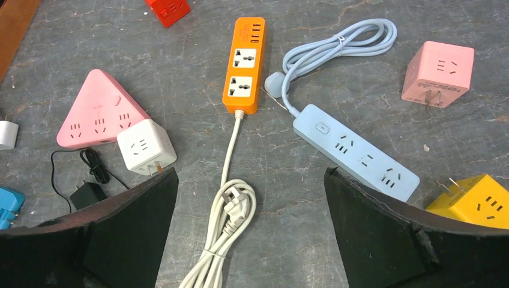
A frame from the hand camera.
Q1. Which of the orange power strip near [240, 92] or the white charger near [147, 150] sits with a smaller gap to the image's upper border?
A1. the orange power strip

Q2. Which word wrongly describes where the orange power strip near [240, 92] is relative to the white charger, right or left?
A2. left

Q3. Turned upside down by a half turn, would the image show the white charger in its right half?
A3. yes

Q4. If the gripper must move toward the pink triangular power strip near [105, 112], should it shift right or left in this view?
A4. left

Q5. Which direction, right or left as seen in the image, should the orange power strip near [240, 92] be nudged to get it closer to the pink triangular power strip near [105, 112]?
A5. left

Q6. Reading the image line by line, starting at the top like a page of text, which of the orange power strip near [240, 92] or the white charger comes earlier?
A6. the orange power strip

